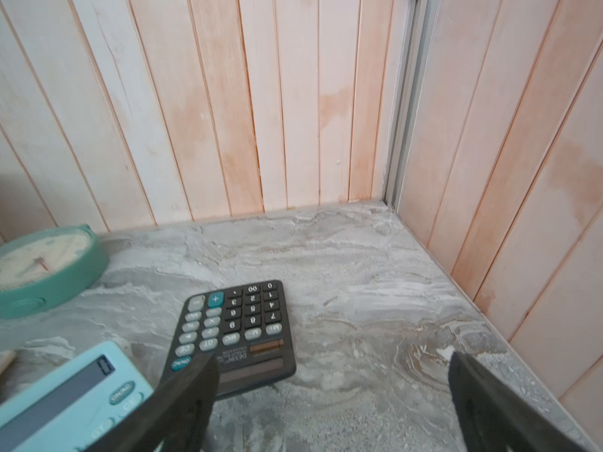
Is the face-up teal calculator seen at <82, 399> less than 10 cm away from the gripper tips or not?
no
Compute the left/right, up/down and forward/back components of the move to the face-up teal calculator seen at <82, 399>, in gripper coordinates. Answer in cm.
left 21.5 / down 13.2 / forward 6.4
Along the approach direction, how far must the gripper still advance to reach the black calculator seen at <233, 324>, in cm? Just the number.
14.2
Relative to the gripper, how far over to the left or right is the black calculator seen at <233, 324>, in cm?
left 11.5
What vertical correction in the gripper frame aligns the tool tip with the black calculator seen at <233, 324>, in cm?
down 13.2
